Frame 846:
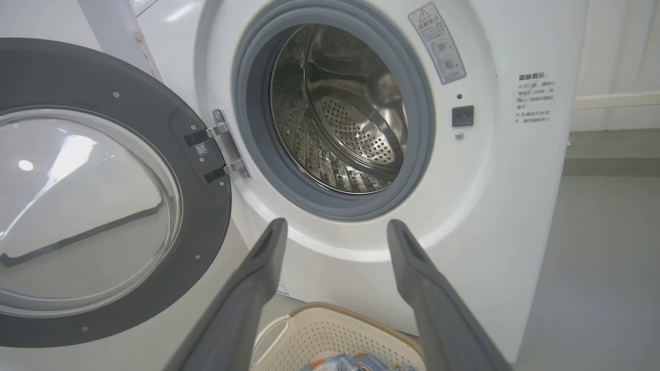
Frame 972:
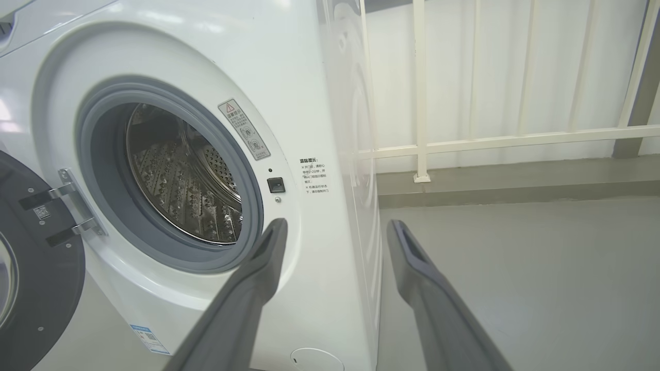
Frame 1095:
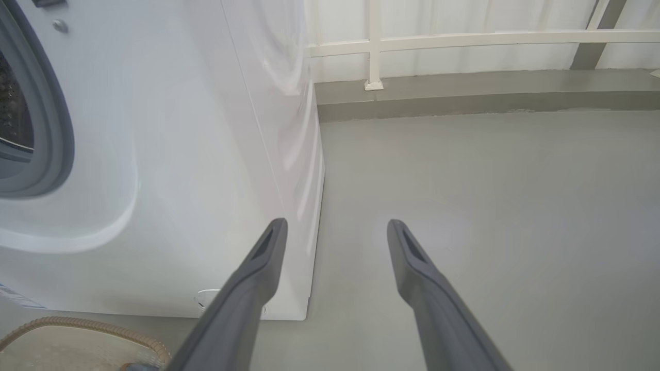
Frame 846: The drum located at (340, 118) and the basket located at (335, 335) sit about 526 millimetres from each other.
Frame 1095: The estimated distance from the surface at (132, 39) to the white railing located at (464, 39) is 1012 millimetres.
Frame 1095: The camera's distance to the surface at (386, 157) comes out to 770 millimetres.
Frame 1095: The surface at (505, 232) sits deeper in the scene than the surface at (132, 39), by 393 millimetres.
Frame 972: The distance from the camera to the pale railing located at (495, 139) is 1015 millimetres.
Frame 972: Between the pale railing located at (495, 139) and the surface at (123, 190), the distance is 1207 millimetres.
